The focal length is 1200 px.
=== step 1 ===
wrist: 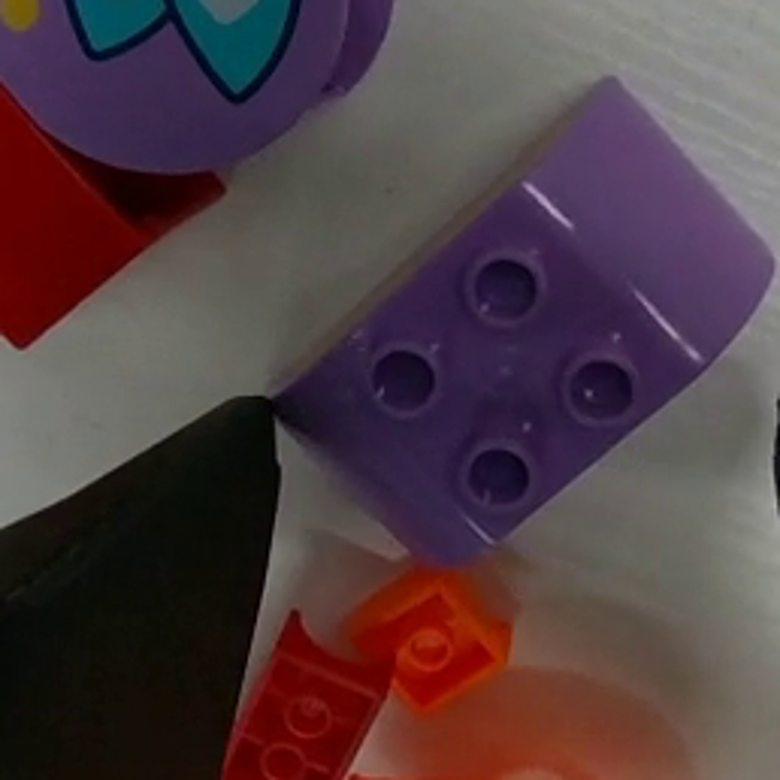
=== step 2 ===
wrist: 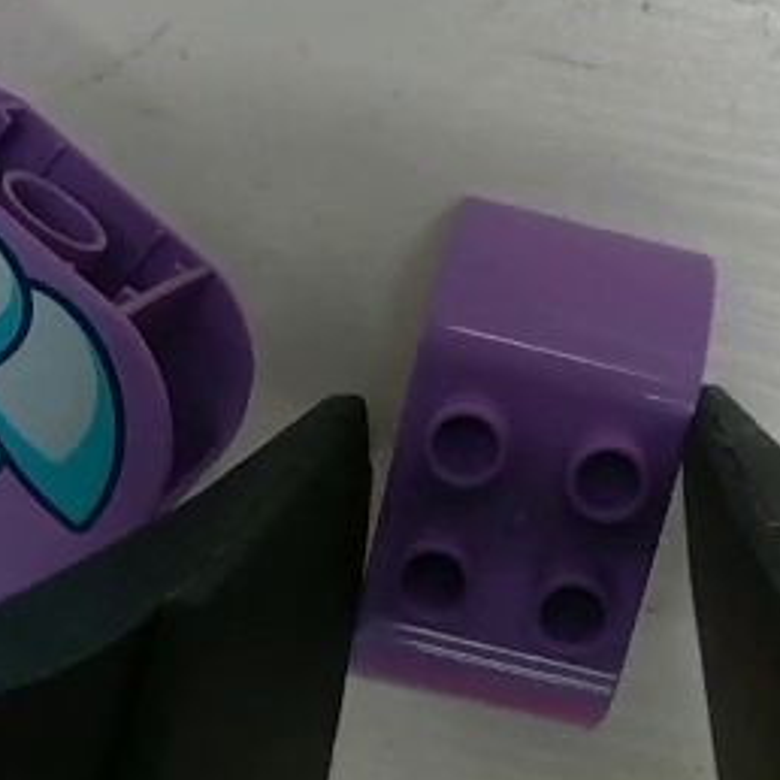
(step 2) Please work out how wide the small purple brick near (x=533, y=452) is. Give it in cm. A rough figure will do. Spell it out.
three centimetres
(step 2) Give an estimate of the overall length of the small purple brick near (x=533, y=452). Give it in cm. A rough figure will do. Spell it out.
six centimetres
